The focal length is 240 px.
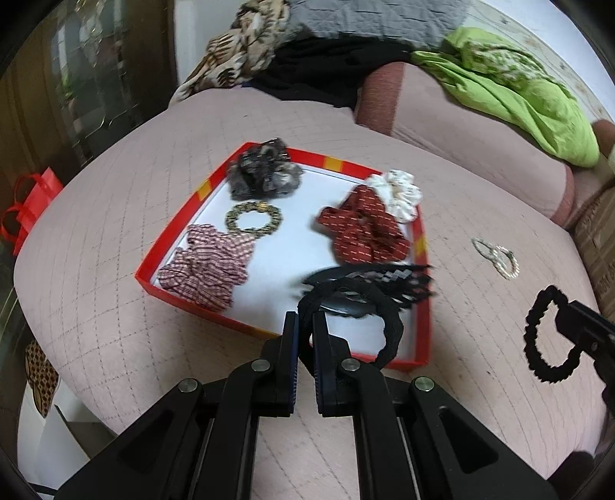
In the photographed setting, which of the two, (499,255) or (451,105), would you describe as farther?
(451,105)

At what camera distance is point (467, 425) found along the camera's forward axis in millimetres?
42

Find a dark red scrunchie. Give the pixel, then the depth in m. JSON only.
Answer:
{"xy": [365, 230], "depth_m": 0.242}

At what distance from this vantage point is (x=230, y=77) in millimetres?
545

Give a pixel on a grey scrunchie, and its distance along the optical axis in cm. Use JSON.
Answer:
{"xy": [265, 177], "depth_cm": 25.5}

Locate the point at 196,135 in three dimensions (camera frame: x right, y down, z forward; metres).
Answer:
(-0.226, -0.253, 0.405)

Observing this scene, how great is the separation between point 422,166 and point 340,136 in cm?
18.4

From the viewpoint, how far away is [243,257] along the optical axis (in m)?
0.20

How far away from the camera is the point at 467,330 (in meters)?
0.21

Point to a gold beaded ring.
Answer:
[253,217]

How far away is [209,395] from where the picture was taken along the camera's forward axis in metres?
0.07

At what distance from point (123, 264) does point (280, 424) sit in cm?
23.2

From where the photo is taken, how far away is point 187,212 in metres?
0.24

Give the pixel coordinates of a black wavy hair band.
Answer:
(393,327)

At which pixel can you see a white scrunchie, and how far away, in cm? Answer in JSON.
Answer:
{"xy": [399, 192], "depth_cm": 28.1}

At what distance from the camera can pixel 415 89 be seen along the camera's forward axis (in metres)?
0.44

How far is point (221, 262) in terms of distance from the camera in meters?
0.19

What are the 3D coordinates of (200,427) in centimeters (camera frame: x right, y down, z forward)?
(-3.5, 5.5, 5.7)

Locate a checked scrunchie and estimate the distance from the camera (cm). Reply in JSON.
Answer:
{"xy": [207, 262], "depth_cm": 19.0}

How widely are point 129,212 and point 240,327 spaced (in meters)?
0.24

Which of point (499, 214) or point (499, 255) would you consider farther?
point (499, 214)

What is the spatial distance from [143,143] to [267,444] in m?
0.57

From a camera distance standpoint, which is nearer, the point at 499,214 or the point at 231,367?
the point at 231,367
